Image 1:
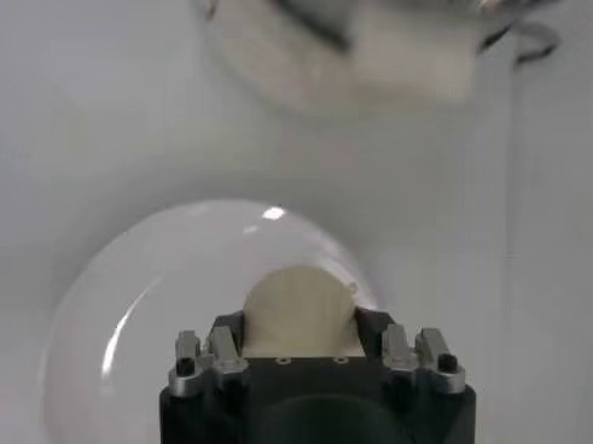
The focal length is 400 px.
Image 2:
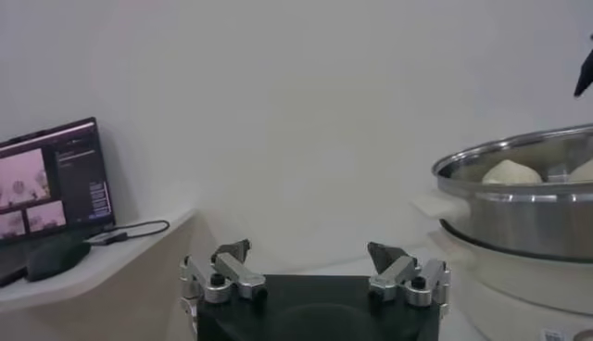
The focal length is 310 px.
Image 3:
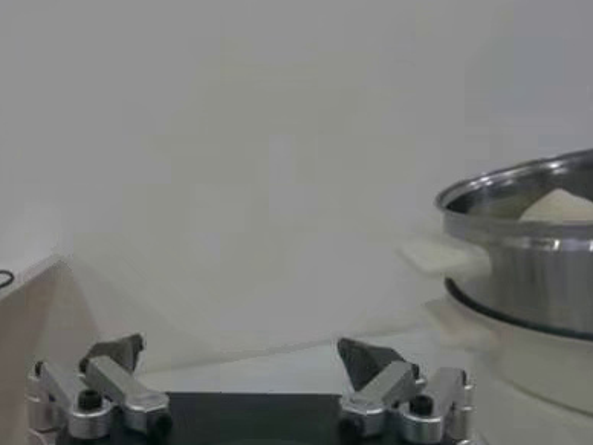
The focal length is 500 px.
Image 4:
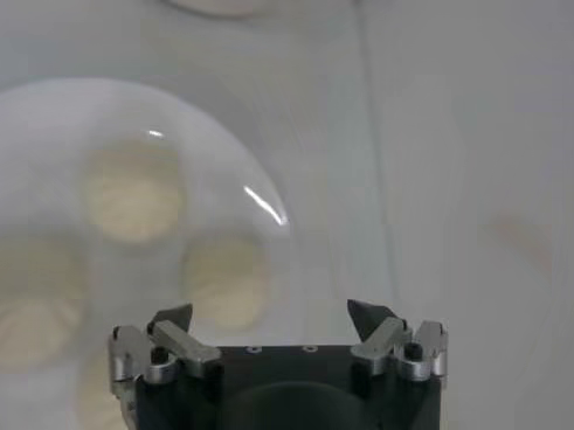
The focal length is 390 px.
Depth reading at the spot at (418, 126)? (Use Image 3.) Its depth is about 0.688 m.
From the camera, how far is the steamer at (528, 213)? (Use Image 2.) Roughly 0.280 m from the viewpoint.
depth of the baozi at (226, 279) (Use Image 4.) I'd estimate 0.340 m.
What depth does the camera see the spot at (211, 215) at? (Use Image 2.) Approximately 0.708 m.
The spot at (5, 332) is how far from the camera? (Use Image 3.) It's roughly 0.696 m from the lens.
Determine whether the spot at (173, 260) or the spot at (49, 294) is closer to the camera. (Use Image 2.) It looks like the spot at (49, 294) is nearer.
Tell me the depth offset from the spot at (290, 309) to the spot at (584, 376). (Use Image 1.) The spot at (584, 376) is 0.288 m farther back.
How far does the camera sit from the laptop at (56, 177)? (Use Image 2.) It's roughly 0.673 m from the lens.
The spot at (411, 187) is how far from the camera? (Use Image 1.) Looks like 0.456 m.
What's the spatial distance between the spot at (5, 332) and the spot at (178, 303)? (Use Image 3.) They're about 0.269 m apart.
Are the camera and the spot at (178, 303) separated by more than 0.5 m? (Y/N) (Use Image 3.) Y.
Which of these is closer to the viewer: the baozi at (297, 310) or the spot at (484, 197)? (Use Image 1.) The nearer one is the baozi at (297, 310).
